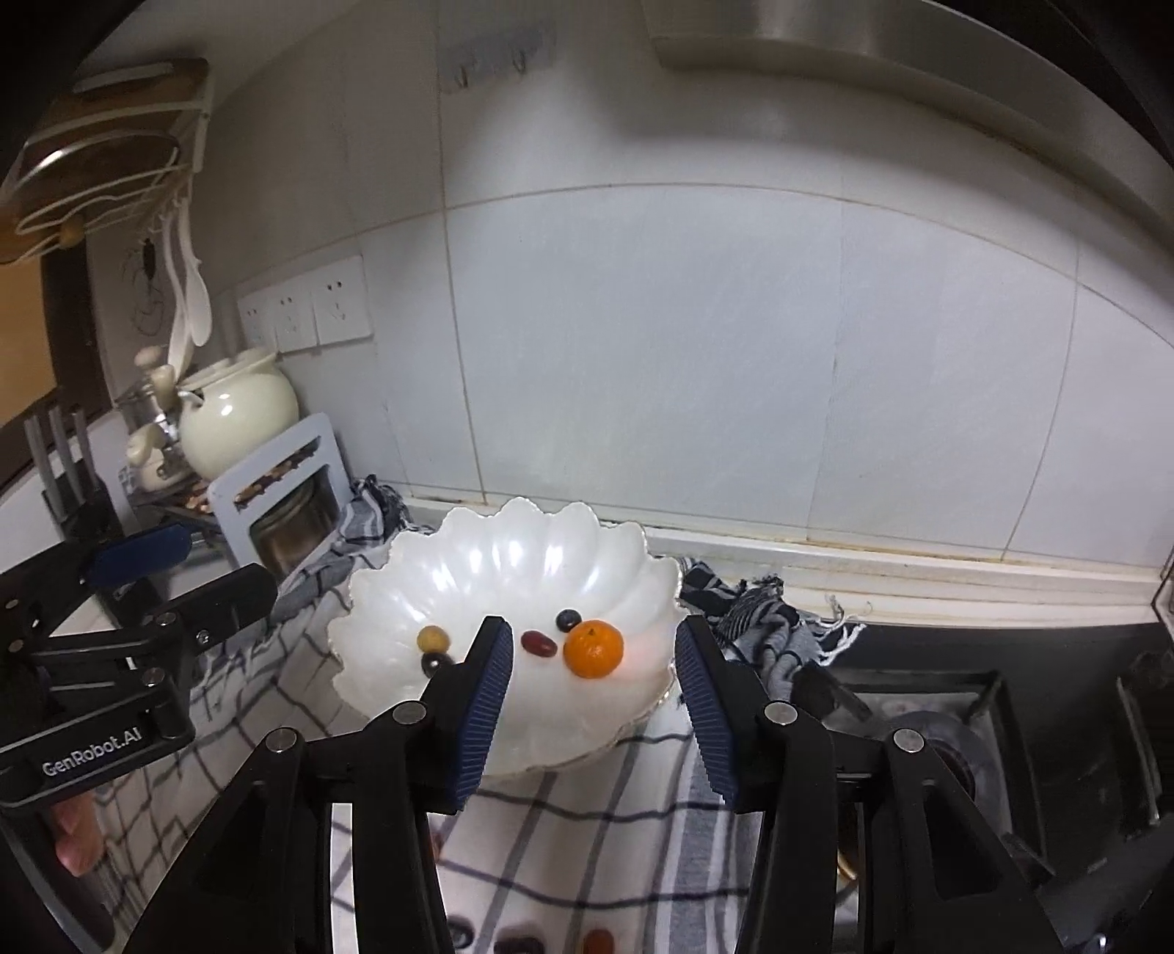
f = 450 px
The orange at pixel (593, 650) sits 33 centimeters from the camera.
The width of the orange at pixel (593, 650) is 5 centimeters.
From the viewpoint of this photo, the bowl at pixel (523, 564) is 43 centimeters away.
